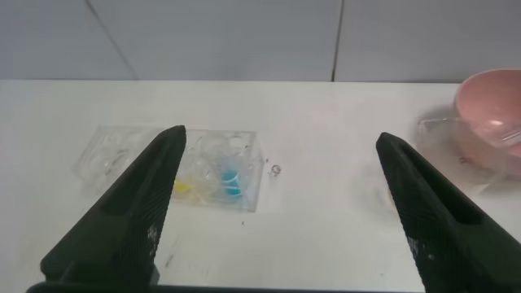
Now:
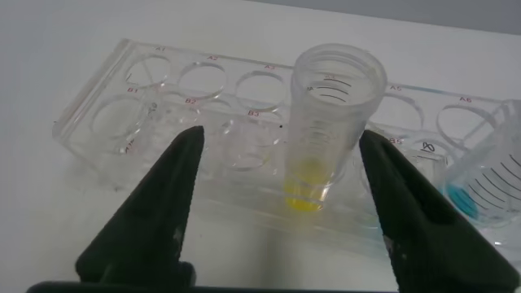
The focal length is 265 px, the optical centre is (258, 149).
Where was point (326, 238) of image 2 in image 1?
[201, 202]
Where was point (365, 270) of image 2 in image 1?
[216, 214]
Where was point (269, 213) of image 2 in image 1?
[175, 195]
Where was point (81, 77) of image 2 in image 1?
[83, 139]
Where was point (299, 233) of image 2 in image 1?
[188, 202]
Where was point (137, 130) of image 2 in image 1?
[113, 164]
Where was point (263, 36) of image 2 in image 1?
[183, 100]
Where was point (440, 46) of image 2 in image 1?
[279, 92]
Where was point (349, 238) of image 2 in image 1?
[211, 201]
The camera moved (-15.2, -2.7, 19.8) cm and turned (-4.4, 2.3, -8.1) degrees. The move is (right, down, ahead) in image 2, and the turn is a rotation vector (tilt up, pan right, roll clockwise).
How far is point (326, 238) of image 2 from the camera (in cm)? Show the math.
In image 1: (201, 202)
Lens distortion: small
With the camera's turn undone = (201, 202) rotated by (4.4, -2.3, 8.1) degrees = (185, 172)
Shift in x = 185 - 326 = -141 px
Pixels from centre = 185 - 258 = -73 px
Depth = (focal length · move right - pixels from centre · move ahead) / shift = (265 · (-15.2) - (-73) · 19.8) / (-141) = (-4028 - (-1445.4)) / (-141) = -2582.6 / (-141) = 18.3 cm
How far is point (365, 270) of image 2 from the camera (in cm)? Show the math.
In image 1: (216, 214)
Lens distortion: small
With the camera's turn undone = (216, 214) rotated by (4.4, -2.3, 8.1) degrees = (198, 186)
Shift in x = 198 - 365 = -167 px
Pixels from centre = 198 - 258 = -60 px
Depth = (focal length · move right - pixels from centre · move ahead) / shift = (265 · (-15.2) - (-60) · 19.8) / (-167) = (-4028 - (-1188)) / (-167) = -2840 / (-167) = 17.0 cm
